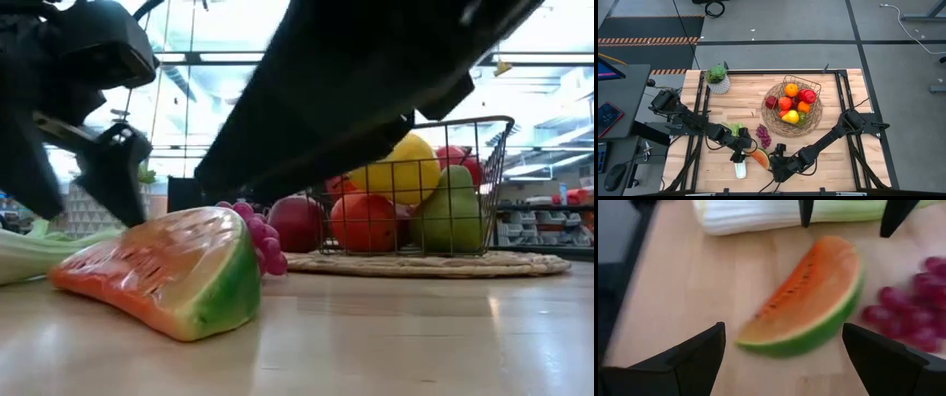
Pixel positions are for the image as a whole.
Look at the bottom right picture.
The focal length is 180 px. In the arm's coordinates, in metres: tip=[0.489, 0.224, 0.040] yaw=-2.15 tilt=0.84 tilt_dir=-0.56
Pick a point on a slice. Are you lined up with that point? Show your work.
Slice: pixel (807, 303)
Going straight down, the gripper lands at: (786, 336)
Offset right in the image ~ 0.018 m
Offset up in the image ~ 0.026 m
Image right, in the arm's axes = (cos(yaw), sin(yaw)) = (cos(-2.15), sin(-2.15)) = (-0.547, -0.837)
Image up, in the arm's axes = (-sin(yaw), cos(yaw)) = (0.837, -0.547)
Move = offset right * image right + offset up * image up = 0.018 * (-0.547, -0.837) + 0.026 * (0.837, -0.547) = (0.012, -0.029) m
Goal = tip + move = (0.489, 0.224) + (0.012, -0.029) = (0.501, 0.195) m
Distance to move = sqrt(0.012**2 + (-0.029)**2) = 0.031 m
Lined up (within 0.02 m)? 0.031 >= 0.02, so no
